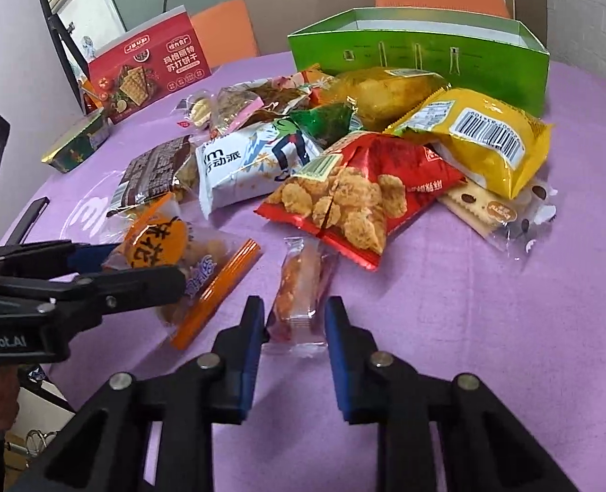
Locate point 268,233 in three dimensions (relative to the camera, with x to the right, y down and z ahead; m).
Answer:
(-0.021, -0.008, 0.177)

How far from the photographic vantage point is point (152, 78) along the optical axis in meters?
0.436

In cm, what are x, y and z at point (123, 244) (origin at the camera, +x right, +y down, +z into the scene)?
(-9.1, 0.0, 12.9)

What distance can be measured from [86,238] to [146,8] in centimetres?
148.6

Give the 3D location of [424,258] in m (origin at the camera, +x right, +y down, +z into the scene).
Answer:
(0.062, 0.007, 0.141)

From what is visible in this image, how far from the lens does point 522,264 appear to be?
0.400 feet

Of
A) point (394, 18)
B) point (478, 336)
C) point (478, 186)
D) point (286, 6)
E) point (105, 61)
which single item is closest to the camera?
point (478, 336)

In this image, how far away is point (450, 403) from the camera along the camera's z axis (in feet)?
0.201

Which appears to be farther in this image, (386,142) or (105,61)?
(105,61)

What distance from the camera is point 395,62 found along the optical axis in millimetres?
235

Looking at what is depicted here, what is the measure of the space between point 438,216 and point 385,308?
6.5cm

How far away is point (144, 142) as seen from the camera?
0.333m

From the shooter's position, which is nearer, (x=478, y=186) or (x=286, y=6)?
(x=478, y=186)

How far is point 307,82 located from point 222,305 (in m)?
0.228

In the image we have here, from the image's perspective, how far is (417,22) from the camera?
32.7 cm

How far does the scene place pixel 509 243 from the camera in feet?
0.430

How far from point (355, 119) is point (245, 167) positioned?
0.081 m

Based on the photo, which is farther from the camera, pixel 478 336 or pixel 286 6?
pixel 286 6

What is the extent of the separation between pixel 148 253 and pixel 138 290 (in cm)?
3.3

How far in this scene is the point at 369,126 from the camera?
18.7 centimetres

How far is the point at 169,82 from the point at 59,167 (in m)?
0.266

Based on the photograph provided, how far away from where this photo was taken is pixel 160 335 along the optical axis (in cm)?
14.7

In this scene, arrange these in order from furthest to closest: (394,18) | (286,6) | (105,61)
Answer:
(286,6) > (105,61) > (394,18)
